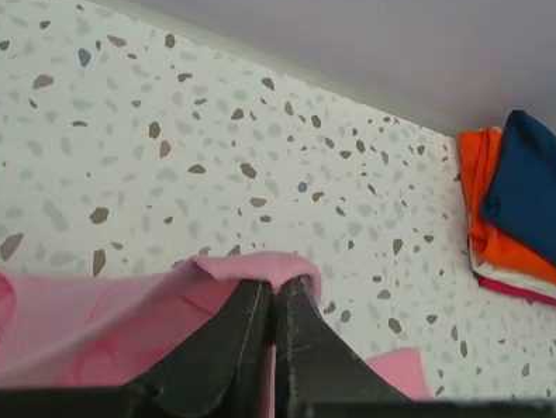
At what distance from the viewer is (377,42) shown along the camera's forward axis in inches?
26.75

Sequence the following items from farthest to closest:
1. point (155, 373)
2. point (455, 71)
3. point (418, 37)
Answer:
point (455, 71), point (418, 37), point (155, 373)

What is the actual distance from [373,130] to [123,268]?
1.271 ft

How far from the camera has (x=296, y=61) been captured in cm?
70.9

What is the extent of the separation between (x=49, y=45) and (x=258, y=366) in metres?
0.559

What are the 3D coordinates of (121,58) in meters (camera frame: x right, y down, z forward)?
(-0.167, -0.162, 0.592)

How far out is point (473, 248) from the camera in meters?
0.725

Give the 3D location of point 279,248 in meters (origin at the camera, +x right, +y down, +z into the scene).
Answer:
(0.002, 0.043, 0.610)

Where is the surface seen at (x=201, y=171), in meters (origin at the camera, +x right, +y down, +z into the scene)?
(-0.081, -0.041, 0.594)

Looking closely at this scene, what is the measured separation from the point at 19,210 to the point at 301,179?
305 mm

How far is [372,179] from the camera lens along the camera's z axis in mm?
709

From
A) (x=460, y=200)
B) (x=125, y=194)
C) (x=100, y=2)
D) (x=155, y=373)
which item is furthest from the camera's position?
(x=460, y=200)

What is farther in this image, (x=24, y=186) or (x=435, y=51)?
(x=435, y=51)

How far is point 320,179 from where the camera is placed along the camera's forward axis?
0.668m

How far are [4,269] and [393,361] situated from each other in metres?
0.414

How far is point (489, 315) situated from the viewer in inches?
28.84

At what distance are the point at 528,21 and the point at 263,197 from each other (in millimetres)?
380

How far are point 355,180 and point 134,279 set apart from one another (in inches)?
12.34

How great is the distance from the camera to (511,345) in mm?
735

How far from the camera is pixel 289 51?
2.289 feet

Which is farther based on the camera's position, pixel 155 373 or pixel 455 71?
pixel 455 71

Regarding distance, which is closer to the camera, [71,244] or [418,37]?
[71,244]

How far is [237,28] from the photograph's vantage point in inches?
26.22
